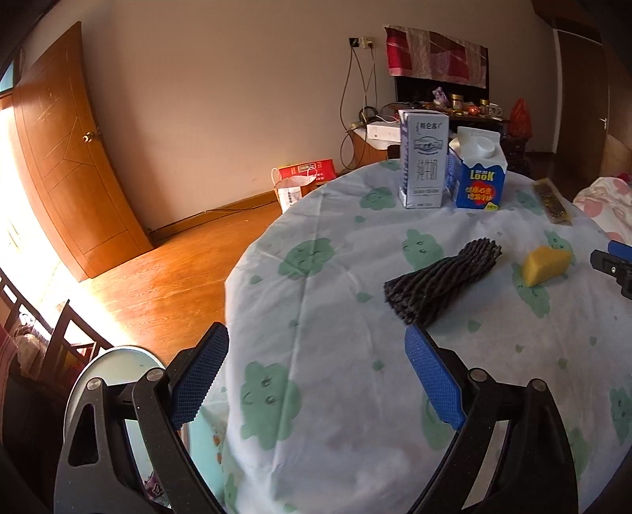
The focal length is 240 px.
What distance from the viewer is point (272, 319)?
20.1cm

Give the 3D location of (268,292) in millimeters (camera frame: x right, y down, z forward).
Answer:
(-45, 31, 224)

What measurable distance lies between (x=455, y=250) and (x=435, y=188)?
0.098 meters

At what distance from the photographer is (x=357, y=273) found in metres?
0.230

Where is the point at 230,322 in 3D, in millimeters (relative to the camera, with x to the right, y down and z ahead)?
(-78, 58, 209)

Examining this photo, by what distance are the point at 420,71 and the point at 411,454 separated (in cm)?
176.0

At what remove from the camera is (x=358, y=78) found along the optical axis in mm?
1243

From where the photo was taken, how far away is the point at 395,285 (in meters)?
0.183

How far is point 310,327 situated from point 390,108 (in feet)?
5.574

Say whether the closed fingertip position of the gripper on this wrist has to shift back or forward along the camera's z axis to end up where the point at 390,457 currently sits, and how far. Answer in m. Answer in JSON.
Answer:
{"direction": "back", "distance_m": 0.023}

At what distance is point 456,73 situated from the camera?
1118mm

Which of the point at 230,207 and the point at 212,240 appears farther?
the point at 230,207

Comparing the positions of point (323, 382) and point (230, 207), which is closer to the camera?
point (323, 382)

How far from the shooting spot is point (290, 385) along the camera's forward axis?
0.155 metres

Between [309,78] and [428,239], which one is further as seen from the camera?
[309,78]

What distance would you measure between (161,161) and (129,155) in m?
0.252

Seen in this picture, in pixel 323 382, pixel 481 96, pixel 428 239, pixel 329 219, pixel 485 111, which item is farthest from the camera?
pixel 481 96

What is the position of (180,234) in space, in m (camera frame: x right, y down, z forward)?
(-0.987, -0.186, 1.571)

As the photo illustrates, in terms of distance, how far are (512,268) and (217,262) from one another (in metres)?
1.320

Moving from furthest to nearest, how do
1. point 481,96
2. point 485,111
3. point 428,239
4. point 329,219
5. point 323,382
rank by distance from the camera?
point 481,96 > point 485,111 > point 329,219 > point 428,239 > point 323,382

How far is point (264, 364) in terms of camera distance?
17.1cm

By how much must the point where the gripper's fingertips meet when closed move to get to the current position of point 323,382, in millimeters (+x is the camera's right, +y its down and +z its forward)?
(5, 50, 25)

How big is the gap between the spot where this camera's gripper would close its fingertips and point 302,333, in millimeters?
63

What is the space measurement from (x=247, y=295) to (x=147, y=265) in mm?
1572

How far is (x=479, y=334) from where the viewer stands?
0.163 meters

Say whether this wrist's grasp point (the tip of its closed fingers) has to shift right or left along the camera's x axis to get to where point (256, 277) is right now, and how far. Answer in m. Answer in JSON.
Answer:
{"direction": "left", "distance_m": 0.060}

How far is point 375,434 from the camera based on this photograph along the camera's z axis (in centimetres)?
12.2
